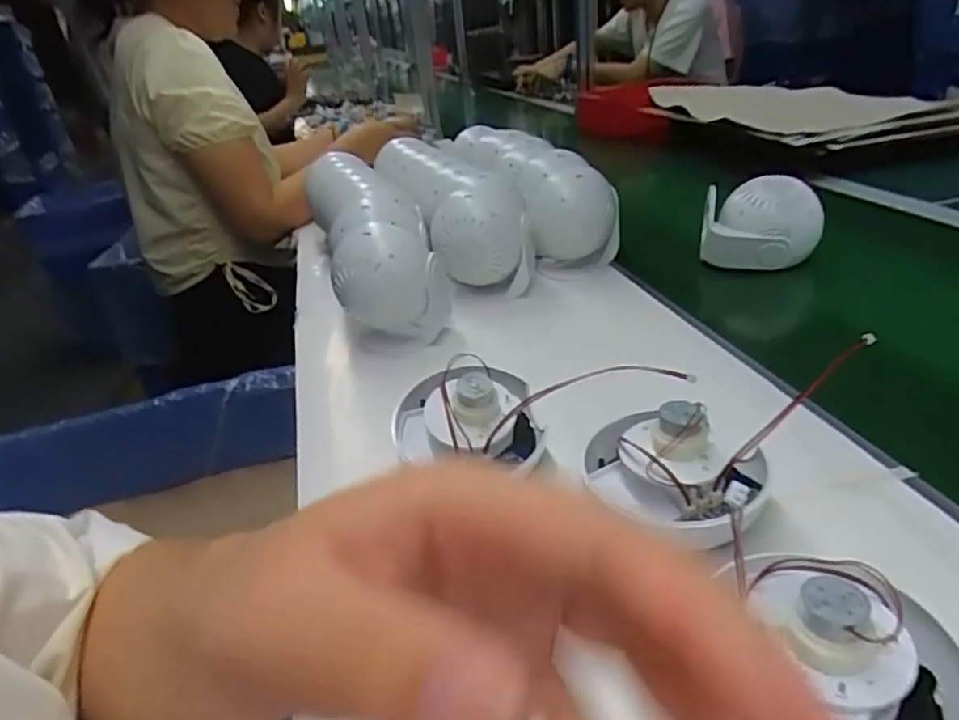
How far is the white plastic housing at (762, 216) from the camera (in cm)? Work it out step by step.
Endpoints: (701, 223), (824, 223)
Actual size ≈ 14.0 cm
Size in pixels = 824 − 701 = 123 px
Focal length ≈ 630 px
Depth = focal length × actual size ÷ size in pixels = 630 × 14.0 ÷ 123 = 71.7 cm
